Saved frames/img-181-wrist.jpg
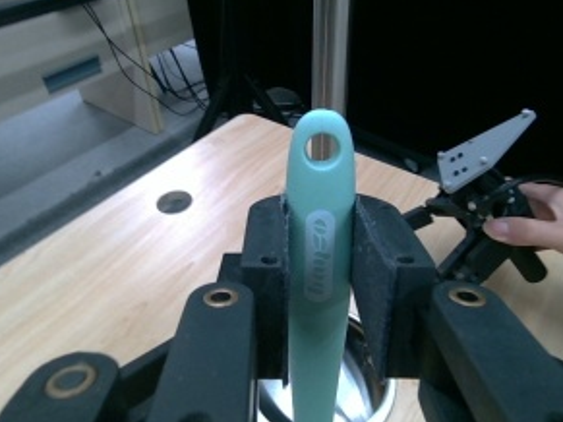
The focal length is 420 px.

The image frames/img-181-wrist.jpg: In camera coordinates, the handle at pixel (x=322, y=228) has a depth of 11 cm.
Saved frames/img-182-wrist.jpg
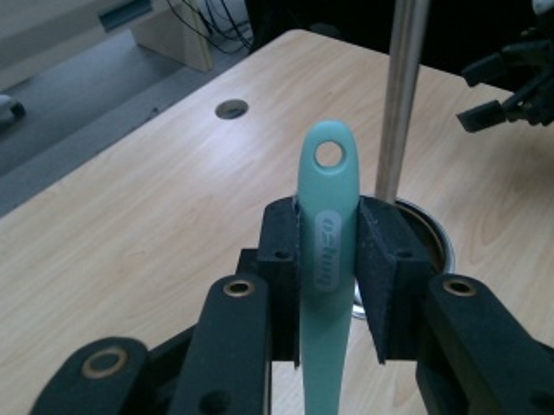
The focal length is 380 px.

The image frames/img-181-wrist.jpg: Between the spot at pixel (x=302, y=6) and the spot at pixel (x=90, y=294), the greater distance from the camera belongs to the spot at pixel (x=302, y=6).
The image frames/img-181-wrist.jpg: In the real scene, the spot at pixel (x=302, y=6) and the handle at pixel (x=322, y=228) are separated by 165 cm, point to point.
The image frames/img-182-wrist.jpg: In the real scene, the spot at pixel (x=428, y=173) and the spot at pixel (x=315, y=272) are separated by 36 cm, point to point.
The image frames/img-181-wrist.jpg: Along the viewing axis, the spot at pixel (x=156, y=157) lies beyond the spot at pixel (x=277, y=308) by 165 cm.
